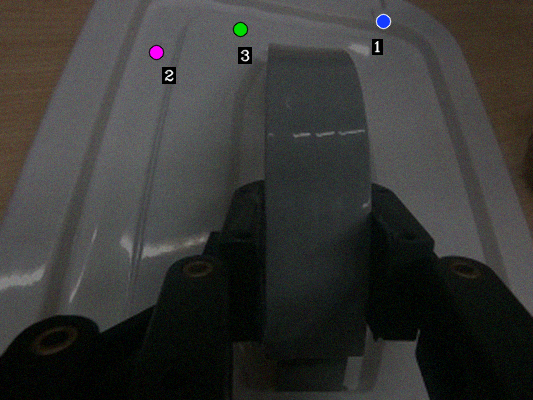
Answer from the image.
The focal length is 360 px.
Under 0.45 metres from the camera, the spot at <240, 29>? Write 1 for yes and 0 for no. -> 1
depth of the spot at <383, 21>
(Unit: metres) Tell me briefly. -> The camera sees the spot at <383, 21> at a depth of 0.20 metres.
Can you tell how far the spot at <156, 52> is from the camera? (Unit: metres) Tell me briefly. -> The range from the camera to the spot at <156, 52> is 0.17 metres.
